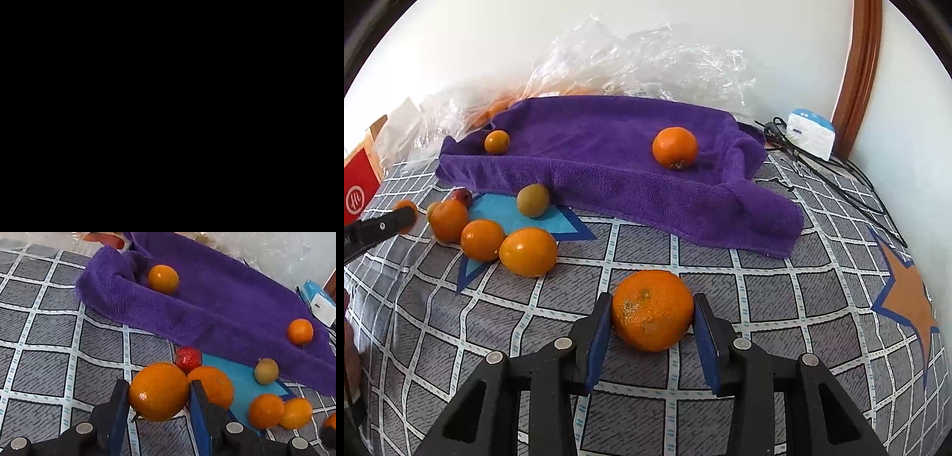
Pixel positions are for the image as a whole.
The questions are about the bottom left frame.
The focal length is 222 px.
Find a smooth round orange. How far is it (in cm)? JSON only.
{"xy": [158, 391], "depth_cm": 10.3}
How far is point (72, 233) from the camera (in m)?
0.231
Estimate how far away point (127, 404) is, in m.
0.101
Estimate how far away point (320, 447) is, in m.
0.165
